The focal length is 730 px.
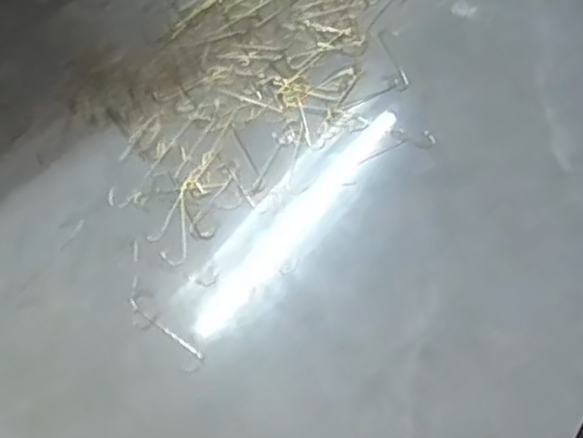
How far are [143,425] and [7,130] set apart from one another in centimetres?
24.1

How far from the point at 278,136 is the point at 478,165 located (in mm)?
138

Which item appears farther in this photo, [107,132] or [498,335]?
[107,132]

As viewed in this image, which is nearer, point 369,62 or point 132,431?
point 132,431

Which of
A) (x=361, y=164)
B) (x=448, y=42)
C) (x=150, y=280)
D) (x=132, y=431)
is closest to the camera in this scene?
(x=132, y=431)

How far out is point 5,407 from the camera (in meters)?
0.406

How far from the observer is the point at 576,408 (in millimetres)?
385

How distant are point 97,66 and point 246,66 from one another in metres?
0.109

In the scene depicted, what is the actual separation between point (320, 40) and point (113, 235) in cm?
22.2

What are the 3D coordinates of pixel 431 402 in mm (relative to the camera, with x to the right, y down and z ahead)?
(77, 101, 394)

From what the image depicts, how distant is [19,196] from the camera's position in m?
0.490

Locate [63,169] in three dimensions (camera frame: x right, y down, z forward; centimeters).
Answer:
(-14.9, -3.2, 50.2)

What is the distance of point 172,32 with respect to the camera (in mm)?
581

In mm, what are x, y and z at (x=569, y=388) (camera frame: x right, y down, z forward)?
(155, 94, 392)

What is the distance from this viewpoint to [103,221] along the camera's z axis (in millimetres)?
472

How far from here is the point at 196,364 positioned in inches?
16.29

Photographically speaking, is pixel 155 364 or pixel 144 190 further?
pixel 144 190

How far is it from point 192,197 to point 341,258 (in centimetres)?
10.9

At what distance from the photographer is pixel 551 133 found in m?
0.501

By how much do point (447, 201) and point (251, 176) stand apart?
0.429ft

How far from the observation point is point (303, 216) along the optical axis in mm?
468

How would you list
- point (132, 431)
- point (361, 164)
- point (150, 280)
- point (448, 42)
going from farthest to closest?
point (448, 42) → point (361, 164) → point (150, 280) → point (132, 431)

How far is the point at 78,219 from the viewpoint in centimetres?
47.5
